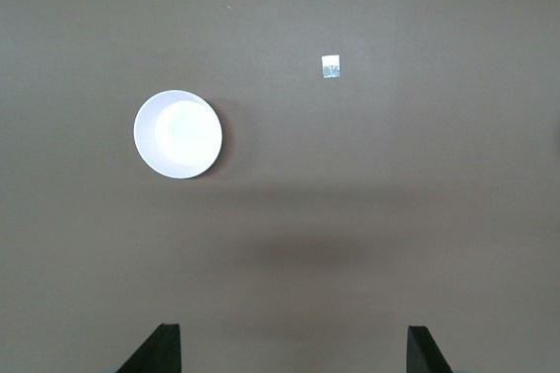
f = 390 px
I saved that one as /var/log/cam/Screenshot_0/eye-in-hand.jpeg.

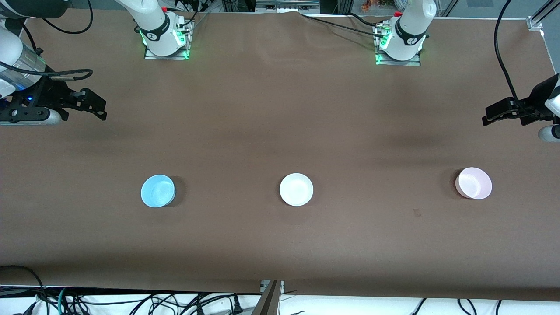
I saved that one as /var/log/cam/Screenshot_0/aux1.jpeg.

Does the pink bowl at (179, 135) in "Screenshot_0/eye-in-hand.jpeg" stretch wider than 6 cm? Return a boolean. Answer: true
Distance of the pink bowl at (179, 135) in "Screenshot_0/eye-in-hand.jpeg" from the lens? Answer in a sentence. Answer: Relative to the camera, the pink bowl at (179, 135) in "Screenshot_0/eye-in-hand.jpeg" sits at a depth of 56 cm.
